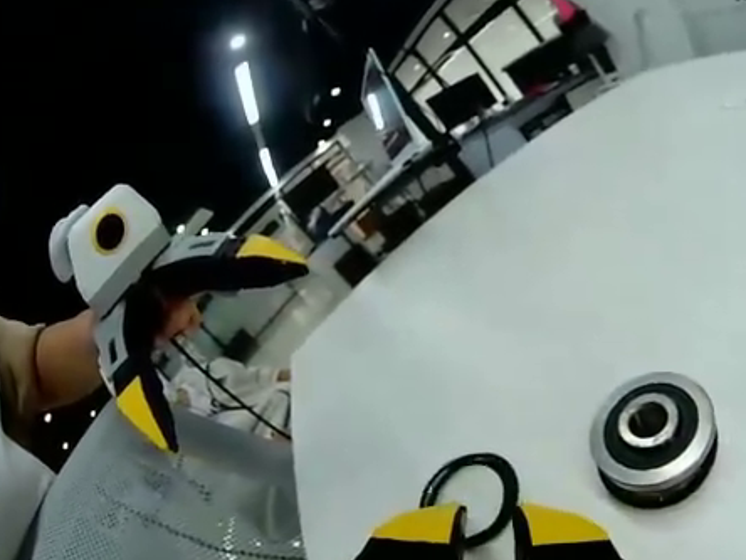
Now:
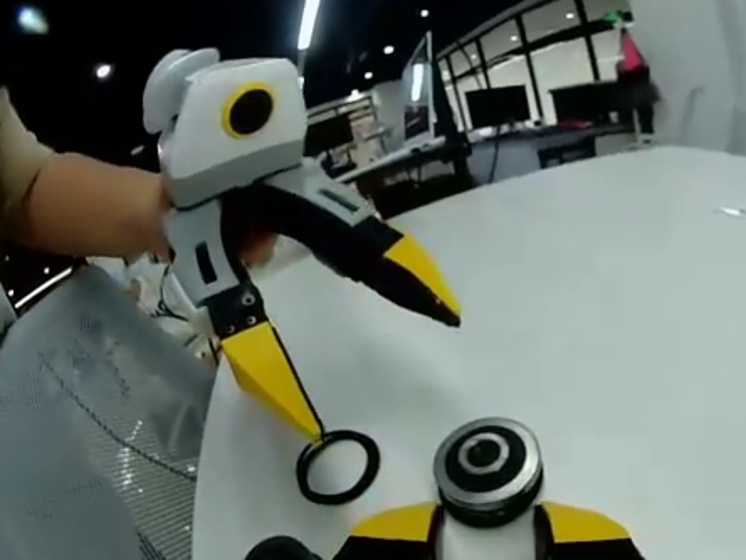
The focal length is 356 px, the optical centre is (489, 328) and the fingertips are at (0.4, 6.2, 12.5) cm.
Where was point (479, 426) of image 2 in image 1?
[634, 388]
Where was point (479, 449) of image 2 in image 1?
[640, 418]
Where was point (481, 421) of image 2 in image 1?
[632, 383]
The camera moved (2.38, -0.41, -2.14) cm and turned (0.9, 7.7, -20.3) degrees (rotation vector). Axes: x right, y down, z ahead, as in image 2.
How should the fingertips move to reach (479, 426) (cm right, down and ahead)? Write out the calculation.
In image 1: (634, 388)
Lens distortion: too large to triangulate
Estimated depth ≈ 14.3 cm
Right of the camera = (x − centre x) × depth / focal length = (479 − 489) × 14.3 / 356 = -0.4 cm
Down from the camera = (y − centre y) × depth / focal length = (426 − 328) × 14.3 / 356 = 3.9 cm
From the fingertips = (right, down, depth) − fingertips = (-0.4, 3.9, 14.3) − (0.4, 6.2, 12.5) = (-0.8, -2.3, 1.8) cm
Would closing now pinch that exact spot? no
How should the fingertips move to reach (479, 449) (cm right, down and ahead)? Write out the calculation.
In image 1: (640, 418)
Lens distortion: too large to triangulate
Estimated depth ≈ 13.2 cm
Right of the camera ≈ -0.4 cm
Down from the camera ≈ 4.7 cm
From the fingertips = (right, down, depth) − fingertips = (-0.4, 4.7, 13.2) − (0.4, 6.2, 12.5) = (-0.8, -1.5, 0.7) cm
Would closing now pinch that exact spot? maybe
